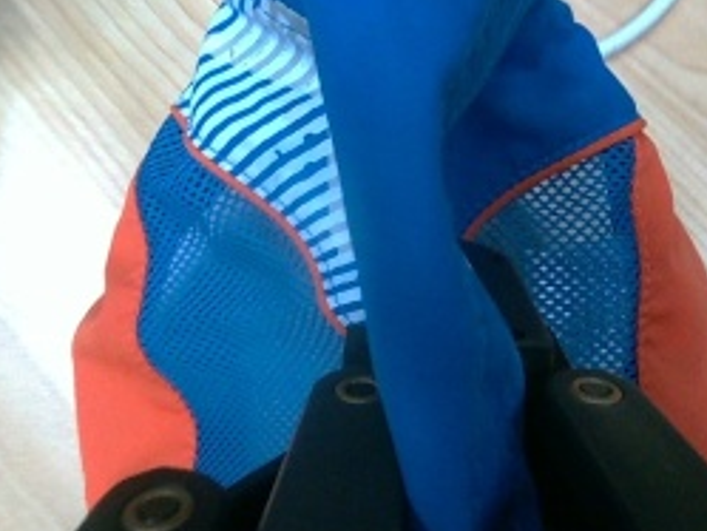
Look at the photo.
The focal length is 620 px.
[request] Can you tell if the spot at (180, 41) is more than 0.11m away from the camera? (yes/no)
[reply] Yes
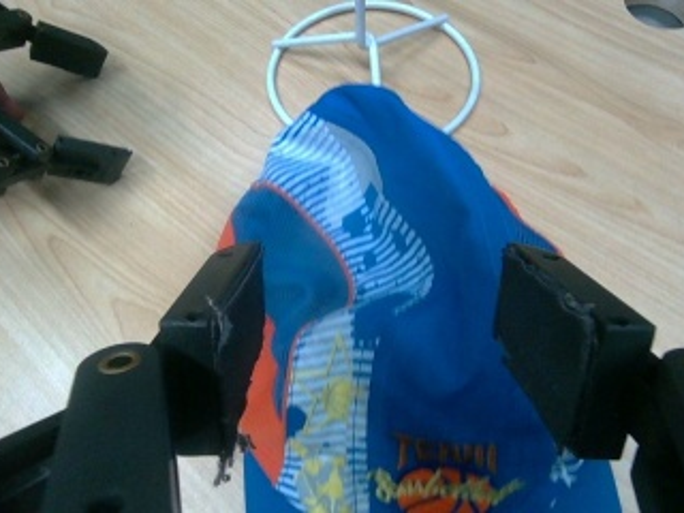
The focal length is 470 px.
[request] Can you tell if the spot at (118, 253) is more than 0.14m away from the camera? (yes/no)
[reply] Yes
